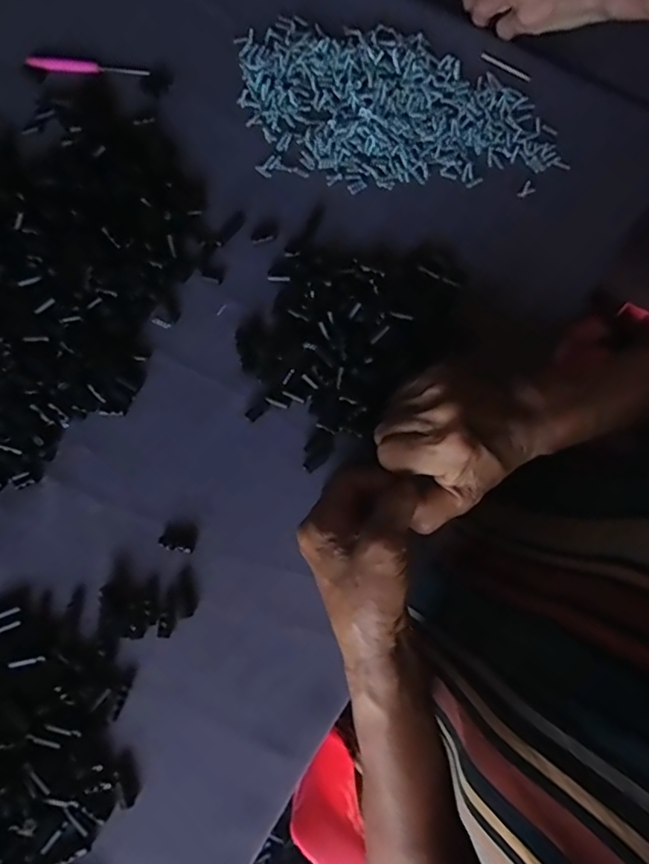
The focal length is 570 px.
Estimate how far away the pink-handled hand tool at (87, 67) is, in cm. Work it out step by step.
Edges: (25, 64), (149, 70)
Real span across the view ≈ 10.5 cm
Span in the image = √((149 − 25)² + (70 − 64)²) = 124 px
Depth = focal length × real span ÷ span in the image = 570 × 10.5 ÷ 124 = 48.3 cm
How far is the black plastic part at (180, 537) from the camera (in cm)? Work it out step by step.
Edges: (158, 537), (198, 537)
Real span across the view ≈ 2.8 cm
Span in the image = 198 − 158 = 40 px
Depth = focal length × real span ÷ span in the image = 570 × 2.8 ÷ 40 = 39.9 cm
